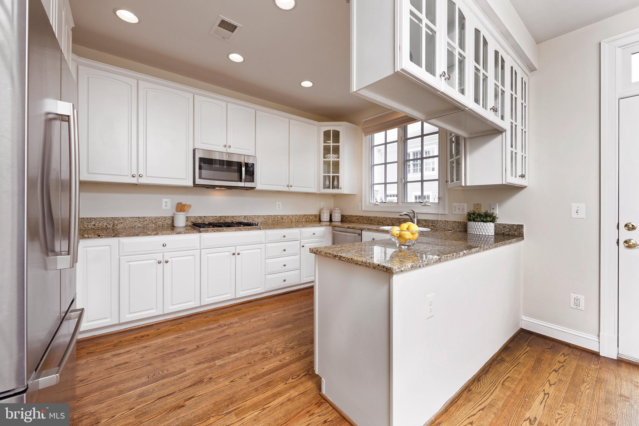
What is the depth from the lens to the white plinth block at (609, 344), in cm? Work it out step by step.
Edge pixels: (608, 334), (608, 357)
Physical size across the line of sight ≈ 19.0 cm
Size in the image = 357 - 334 = 23 px
Focal length ≈ 250 px
Depth = focal length × physical size / size in the image = 250 × 19.0 / 23 = 206.5 cm
